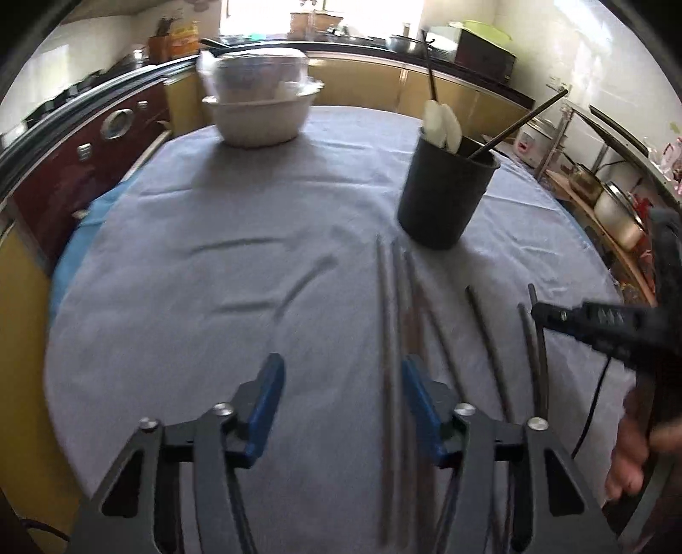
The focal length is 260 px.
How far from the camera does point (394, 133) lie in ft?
1.435

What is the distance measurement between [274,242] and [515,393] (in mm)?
244

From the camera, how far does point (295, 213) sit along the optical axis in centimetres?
25.3

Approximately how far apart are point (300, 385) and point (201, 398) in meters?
0.067

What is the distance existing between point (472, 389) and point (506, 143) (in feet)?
4.740

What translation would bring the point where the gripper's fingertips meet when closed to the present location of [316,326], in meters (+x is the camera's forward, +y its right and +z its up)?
(0.053, -0.017, 0.011)

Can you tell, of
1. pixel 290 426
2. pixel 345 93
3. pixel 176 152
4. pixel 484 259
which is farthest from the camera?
pixel 345 93

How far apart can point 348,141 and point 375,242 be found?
0.250m

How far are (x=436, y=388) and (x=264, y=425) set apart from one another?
0.208ft

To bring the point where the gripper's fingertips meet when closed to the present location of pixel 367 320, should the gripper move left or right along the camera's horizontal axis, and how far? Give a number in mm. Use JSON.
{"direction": "right", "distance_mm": 20}

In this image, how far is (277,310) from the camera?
187 millimetres

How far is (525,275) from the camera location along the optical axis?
0.246 meters

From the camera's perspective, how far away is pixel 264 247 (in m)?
0.222

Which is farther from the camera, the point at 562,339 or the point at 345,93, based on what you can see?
the point at 345,93

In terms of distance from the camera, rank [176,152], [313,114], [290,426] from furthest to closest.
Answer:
[313,114]
[176,152]
[290,426]

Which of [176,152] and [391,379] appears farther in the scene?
[176,152]

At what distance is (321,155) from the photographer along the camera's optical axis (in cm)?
33.8

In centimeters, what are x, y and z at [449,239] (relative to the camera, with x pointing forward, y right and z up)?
(23.7, 10.7, 5.2)

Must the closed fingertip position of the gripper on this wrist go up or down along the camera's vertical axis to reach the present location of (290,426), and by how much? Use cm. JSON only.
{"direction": "down", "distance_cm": 4.6}

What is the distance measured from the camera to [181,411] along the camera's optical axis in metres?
0.135

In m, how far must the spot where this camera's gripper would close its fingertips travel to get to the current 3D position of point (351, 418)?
0.047

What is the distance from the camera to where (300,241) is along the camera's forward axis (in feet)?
0.754

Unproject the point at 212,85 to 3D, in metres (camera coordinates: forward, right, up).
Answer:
(0.254, -0.186, 0.300)

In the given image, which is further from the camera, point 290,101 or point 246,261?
point 290,101

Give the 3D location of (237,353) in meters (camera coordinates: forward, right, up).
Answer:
(0.164, -0.069, -0.041)

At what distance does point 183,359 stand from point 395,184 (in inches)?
11.79

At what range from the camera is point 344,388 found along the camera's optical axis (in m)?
0.160
